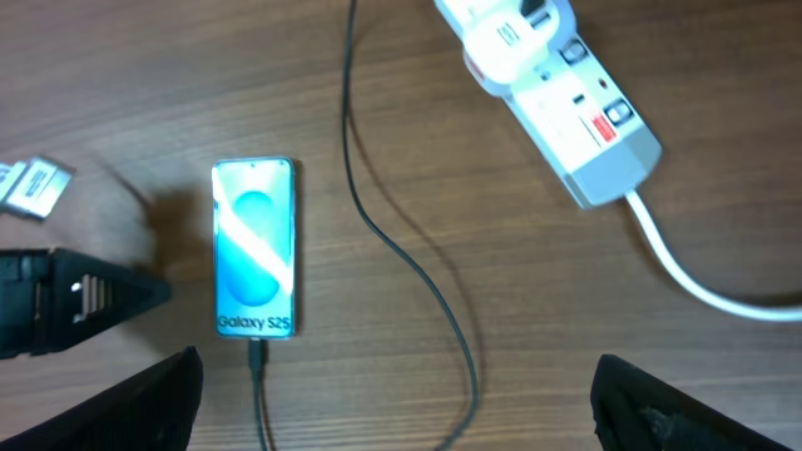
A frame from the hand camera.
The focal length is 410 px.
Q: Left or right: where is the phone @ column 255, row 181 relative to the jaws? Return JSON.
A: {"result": "left"}
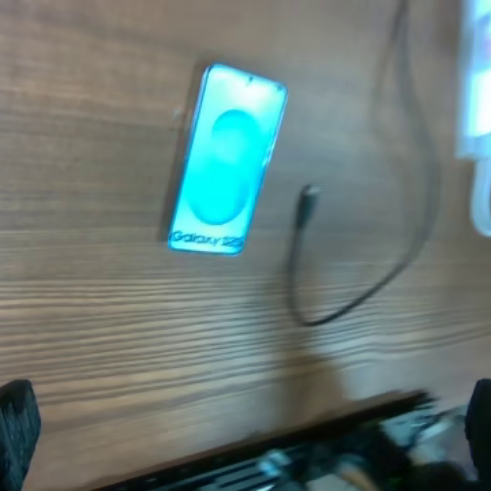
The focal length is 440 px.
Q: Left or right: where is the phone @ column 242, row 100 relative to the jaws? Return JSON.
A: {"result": "left"}
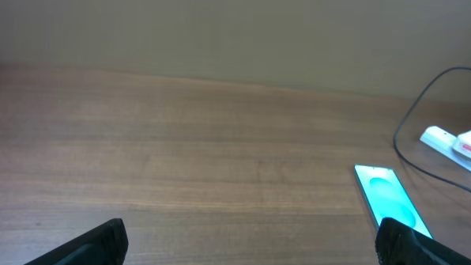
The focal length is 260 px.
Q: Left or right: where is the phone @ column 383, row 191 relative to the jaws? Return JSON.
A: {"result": "right"}
